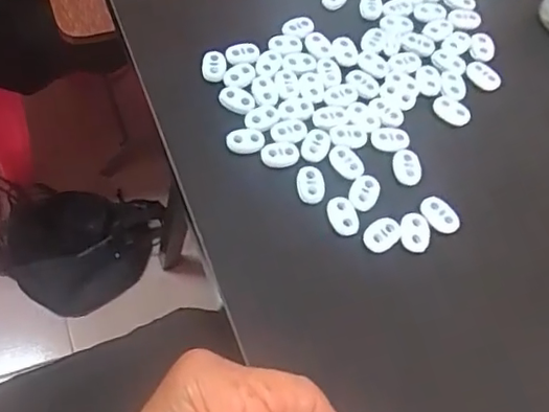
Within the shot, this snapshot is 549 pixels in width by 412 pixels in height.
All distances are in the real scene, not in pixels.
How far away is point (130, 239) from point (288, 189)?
79.5 cm

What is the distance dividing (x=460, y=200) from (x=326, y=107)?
0.093 meters

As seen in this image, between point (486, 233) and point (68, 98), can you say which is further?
point (68, 98)

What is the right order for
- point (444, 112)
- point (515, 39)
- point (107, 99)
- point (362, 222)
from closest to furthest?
point (362, 222)
point (444, 112)
point (515, 39)
point (107, 99)

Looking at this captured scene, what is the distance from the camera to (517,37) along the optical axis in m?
0.444

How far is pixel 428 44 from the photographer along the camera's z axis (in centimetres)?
41.8

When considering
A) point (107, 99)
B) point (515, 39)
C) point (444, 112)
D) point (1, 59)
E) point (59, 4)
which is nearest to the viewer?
point (444, 112)

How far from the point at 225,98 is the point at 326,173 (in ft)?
0.249

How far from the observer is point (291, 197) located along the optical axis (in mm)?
348

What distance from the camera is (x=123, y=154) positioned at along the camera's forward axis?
1055 mm

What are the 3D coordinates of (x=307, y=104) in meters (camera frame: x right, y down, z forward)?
(0.019, -0.064, 0.375)

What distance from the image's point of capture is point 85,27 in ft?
2.078

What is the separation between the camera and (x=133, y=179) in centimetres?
109.4

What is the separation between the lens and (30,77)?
85.7 cm

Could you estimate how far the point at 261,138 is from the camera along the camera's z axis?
35.5 centimetres

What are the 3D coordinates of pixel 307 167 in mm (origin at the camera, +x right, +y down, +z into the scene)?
(18, -23, 353)

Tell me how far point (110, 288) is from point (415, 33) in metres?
0.737

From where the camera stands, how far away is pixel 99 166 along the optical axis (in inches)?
41.60

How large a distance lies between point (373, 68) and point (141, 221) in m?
0.762

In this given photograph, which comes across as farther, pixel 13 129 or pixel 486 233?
pixel 13 129

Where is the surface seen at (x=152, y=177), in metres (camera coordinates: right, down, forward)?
(-0.233, -0.055, 1.100)

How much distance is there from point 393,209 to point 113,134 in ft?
2.480

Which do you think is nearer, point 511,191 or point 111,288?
point 511,191
